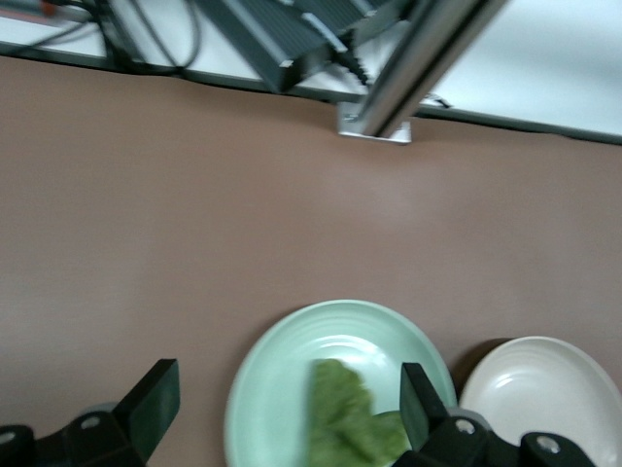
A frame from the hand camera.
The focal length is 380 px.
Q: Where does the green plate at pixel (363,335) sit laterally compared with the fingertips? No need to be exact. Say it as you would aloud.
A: six centimetres to the right
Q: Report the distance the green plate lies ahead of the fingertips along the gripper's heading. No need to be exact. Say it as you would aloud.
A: eighteen centimetres
